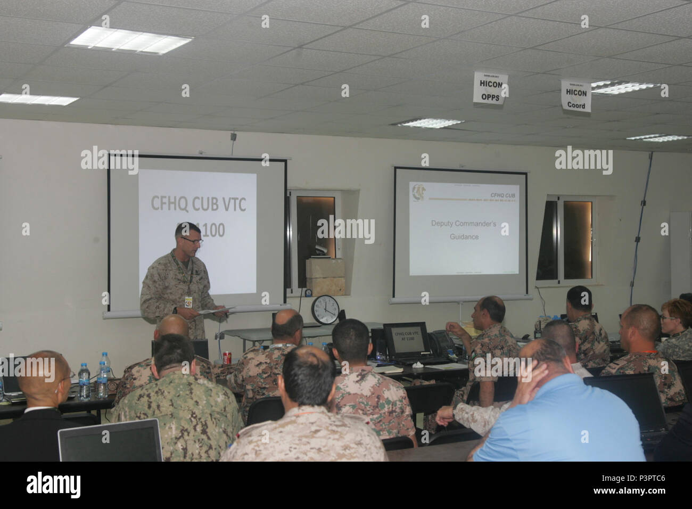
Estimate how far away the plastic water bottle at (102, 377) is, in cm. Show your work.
Edges: (102, 360), (102, 398)
True size ≈ 23.4 cm
Size in the image = 398 - 360 = 38 px
Focal length ≈ 700 px
Depth = focal length · true size / size in the image = 700 · 23.4 / 38 = 431.1 cm
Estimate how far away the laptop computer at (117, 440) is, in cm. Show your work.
Edges: (58, 440), (160, 440)
True size ≈ 32.6 cm
Size in the image = 160 - 58 = 102 px
Depth = focal length · true size / size in the image = 700 · 32.6 / 102 = 223.7 cm
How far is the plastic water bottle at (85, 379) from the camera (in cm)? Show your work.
Edges: (83, 362), (84, 400)
True size ≈ 23.0 cm
Size in the image = √((84 - 83)² + (400 - 362)²) = 38 px
Depth = focal length · true size / size in the image = 700 · 23.0 / 38 = 423.7 cm
